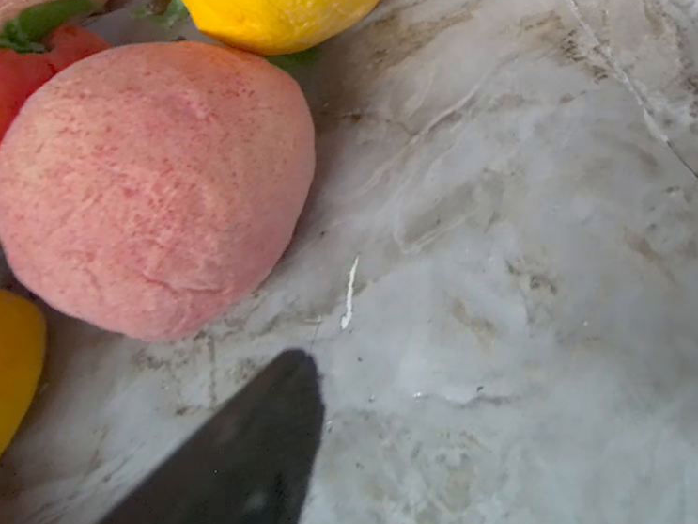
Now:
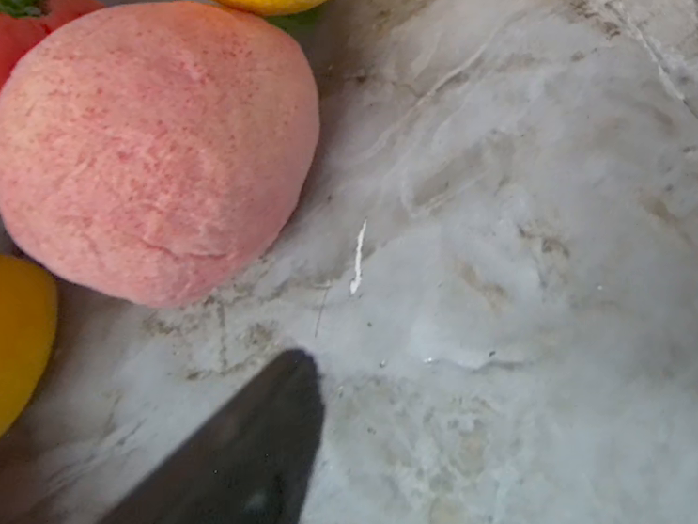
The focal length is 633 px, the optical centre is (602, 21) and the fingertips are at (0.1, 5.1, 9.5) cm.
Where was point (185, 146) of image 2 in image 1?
[188, 183]
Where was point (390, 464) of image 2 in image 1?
[377, 499]
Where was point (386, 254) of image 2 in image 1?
[377, 289]
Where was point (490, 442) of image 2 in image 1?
[477, 476]
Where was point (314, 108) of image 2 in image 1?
[310, 146]
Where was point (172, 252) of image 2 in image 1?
[170, 287]
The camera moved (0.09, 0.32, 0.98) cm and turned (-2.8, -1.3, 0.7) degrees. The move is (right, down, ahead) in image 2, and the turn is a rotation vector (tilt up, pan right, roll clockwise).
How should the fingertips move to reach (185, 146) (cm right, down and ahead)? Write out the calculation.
Same point in image 1: (188, 183)
Lens distortion: small
With the camera's turn undone = (188, 183) rotated by (2.8, 1.3, -0.7) degrees = (214, 153)
Parallax in x = 214 - 185 = 29 px
Pixels from centre = 214 - 602 = -388 px
Depth = (focal length × move right - pixels from centre × move ahead) / parallax = (633 × 0.09 - (-388) × 0.98) / 29 = (56.97 - (-380.24)) / 29 = 437.21 / 29 = 15.1 cm
Right of the camera ≈ -9.9 cm
Down from the camera ≈ 2.8 cm
From the fingertips = (right, down, depth) - fingertips = (-9.9, 2.8, 15.1) - (0.1, 5.1, 9.5) = (-10.0, -2.3, 5.6) cm
Would the fingertips close on that exact spot? no
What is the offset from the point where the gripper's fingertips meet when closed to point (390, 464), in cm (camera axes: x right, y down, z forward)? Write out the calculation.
Same point in image 1: (377, 499)
Lens distortion: small
With the camera's turn undone = (377, 499) rotated by (2.8, 1.3, -0.7) degrees = (406, 451)
Parallax in x = 406 - 390 = 16 px
Pixels from centre = 406 - 602 = -196 px
Depth = (focal length × move right - pixels from centre × move ahead) / parallax = (633 × 0.09 - (-196) × 0.98) / 16 = (56.97 - (-192.08)) / 16 = 249.05 / 16 = 15.6 cm
Right of the camera ≈ -5.2 cm
Down from the camera ≈ 10.2 cm
From the fingertips = (right, down, depth) - fingertips = (-5.2, 10.2, 15.6) - (0.1, 5.1, 9.5) = (-5.3, 5.1, 6.1) cm
Would the fingertips close on that exact spot? no
